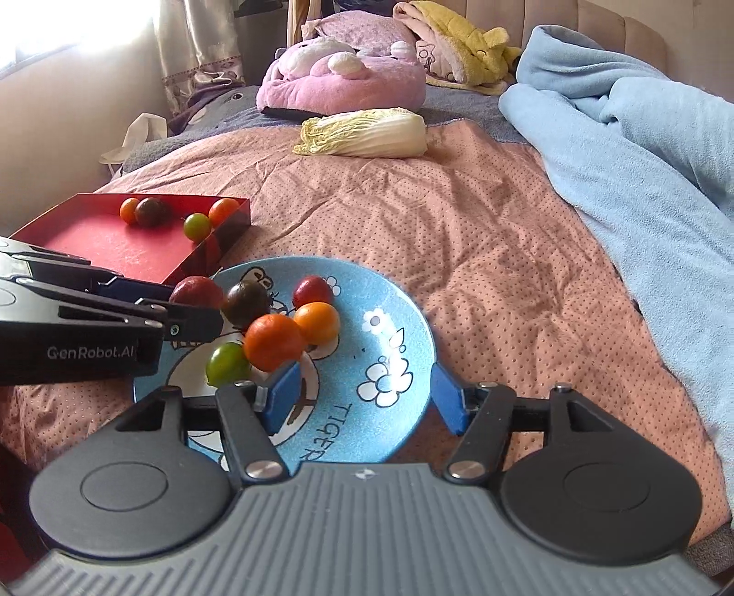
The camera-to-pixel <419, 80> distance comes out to 60.2 cm.
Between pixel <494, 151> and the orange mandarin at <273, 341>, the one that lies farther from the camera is pixel <494, 151>.
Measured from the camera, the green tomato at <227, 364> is 20.5 cm away.
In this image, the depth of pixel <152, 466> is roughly 5.0 cm.
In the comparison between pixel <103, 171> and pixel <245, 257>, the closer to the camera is pixel <245, 257>.
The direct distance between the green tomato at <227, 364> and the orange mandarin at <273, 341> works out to 3.5 cm.
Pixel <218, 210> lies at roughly 33.8 cm from the camera.
